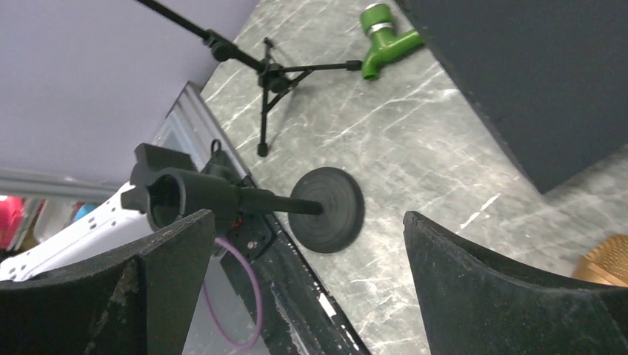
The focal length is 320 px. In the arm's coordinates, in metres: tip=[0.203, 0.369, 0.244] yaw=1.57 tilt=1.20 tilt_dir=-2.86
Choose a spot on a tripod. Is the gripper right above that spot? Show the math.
Tripod: at (273, 80)
Spot straight below the gripper: (442, 236)
Error right in the image ≈ -0.183 m
Error up in the image ≈ 0.207 m
Image right, in the arm's axes = (cos(yaw), sin(yaw)) = (cos(1.57), sin(1.57)) = (0.001, 1.000)
Image up, in the arm's axes = (-sin(yaw), cos(yaw)) = (-1.000, 0.001)
Move = error right × image right + error up × image up = -0.183 × (0.001, 1.000) + 0.207 × (-1.000, 0.001) = (-0.207, -0.183) m
Target = tip + move = (0.203, 0.369) + (-0.207, -0.183) = (-0.004, 0.186) m
Length of the move = √((-0.207)² + (-0.183)²) = 0.276 m
Lined up (within 0.02 m)? 0.276 ≥ 0.02, so no
